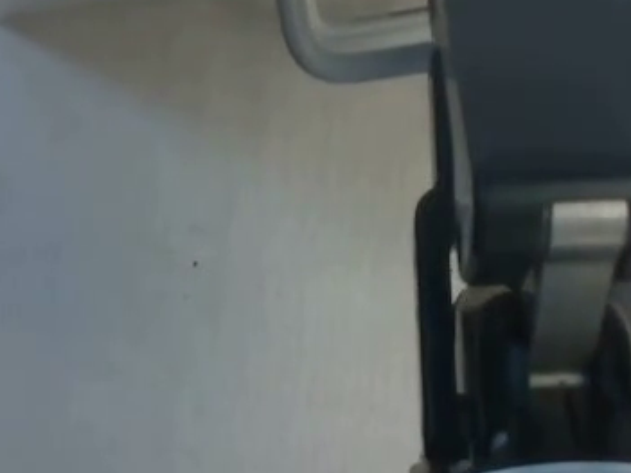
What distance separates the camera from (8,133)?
1.715ft

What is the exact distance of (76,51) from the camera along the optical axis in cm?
51.4

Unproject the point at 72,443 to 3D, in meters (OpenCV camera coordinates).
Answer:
(-0.124, 0.106, 0.556)

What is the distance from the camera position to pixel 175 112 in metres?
0.519

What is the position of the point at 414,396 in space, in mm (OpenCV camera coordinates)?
(50, 81, 549)

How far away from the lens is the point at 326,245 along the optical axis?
53.3 centimetres

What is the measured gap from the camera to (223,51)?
513mm

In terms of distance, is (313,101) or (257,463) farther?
(257,463)

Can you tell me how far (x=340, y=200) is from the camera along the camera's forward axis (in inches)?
20.78

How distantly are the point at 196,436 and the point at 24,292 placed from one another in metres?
0.112

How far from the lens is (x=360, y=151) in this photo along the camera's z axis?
52.3 centimetres

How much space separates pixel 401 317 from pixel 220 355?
0.093m

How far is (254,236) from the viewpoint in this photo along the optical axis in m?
0.532

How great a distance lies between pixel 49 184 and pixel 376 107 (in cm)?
16.0

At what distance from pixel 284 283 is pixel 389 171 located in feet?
0.245
